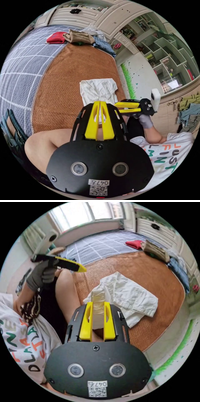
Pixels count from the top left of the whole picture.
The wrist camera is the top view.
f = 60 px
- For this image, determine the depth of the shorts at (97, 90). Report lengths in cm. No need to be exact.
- Its depth is about 55 cm.
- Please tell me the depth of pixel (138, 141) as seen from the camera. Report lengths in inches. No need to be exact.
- 17 in.
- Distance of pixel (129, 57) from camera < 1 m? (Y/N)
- N.
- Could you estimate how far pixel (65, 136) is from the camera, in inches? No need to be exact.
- It's 7 in away.
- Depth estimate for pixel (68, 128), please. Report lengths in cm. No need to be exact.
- Around 34 cm.
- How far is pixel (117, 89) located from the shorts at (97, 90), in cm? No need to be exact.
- Around 34 cm, point to point.
